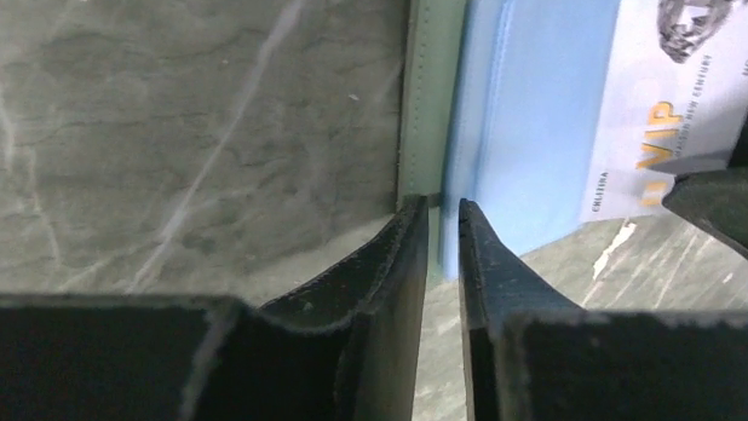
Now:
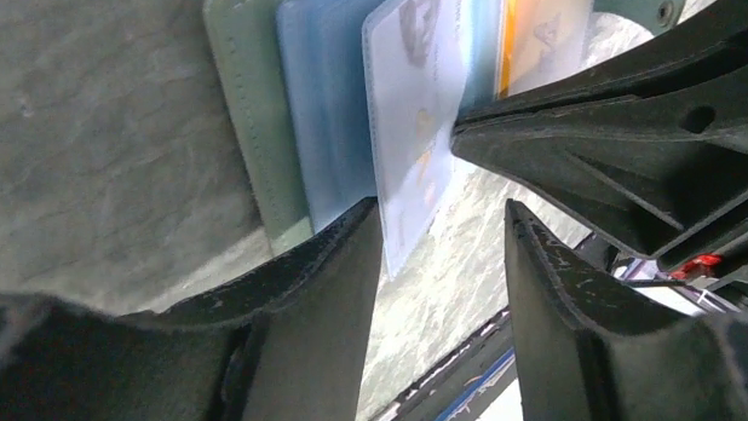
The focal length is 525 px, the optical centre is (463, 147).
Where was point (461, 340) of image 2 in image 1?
hidden
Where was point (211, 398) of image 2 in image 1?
on the gripper
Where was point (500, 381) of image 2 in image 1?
out of view
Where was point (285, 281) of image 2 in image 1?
on the gripper
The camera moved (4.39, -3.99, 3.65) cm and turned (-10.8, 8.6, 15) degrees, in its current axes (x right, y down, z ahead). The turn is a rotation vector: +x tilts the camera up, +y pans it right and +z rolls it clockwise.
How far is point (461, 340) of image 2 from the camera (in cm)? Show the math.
In image 1: hidden, so can't triangulate
Estimated depth ≈ 31.1 cm
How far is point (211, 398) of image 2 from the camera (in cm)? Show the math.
In image 1: it moves with the camera, so can't triangulate
Estimated depth ≈ 5.5 cm
